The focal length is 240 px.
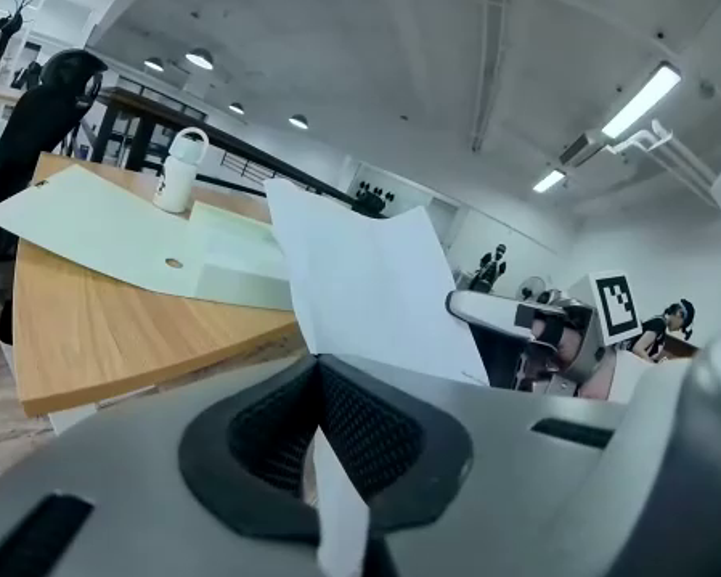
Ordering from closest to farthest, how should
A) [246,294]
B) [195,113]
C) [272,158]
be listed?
1. [246,294]
2. [272,158]
3. [195,113]

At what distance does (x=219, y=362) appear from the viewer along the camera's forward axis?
26.5cm

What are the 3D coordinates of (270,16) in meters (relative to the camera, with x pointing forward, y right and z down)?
(2.148, -1.185, -4.189)

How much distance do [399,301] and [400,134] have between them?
603.0cm

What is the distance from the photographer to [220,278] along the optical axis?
0.309m

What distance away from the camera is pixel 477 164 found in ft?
16.736

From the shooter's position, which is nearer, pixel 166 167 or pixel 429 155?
pixel 166 167

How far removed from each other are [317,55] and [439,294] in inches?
201.79

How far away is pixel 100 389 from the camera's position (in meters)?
0.133

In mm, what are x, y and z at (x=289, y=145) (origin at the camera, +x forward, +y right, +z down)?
(5311, -1720, -3653)

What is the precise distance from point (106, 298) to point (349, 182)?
19.837 ft

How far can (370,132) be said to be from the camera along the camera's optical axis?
498.7 centimetres

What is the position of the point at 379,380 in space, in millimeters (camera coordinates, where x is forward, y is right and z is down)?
(93, 8, 34)

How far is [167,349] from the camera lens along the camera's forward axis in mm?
211

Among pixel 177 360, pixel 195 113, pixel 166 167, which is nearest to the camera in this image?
pixel 177 360

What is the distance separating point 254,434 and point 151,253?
39.3 centimetres

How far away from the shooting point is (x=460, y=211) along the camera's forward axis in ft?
18.560

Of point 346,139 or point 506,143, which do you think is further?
point 346,139

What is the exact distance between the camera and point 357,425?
0.090 metres

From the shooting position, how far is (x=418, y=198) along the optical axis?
574.8 centimetres

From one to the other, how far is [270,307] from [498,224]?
245.93 inches

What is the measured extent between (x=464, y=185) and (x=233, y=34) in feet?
19.152

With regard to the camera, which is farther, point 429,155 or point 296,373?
point 429,155
